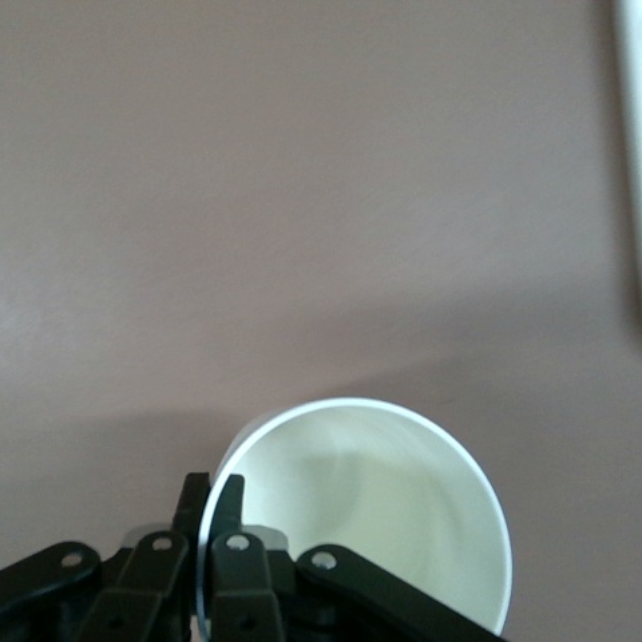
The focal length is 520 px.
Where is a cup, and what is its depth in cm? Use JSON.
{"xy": [364, 475], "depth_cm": 19.8}
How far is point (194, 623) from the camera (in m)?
0.163
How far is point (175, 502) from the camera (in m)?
0.261
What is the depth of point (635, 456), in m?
0.269
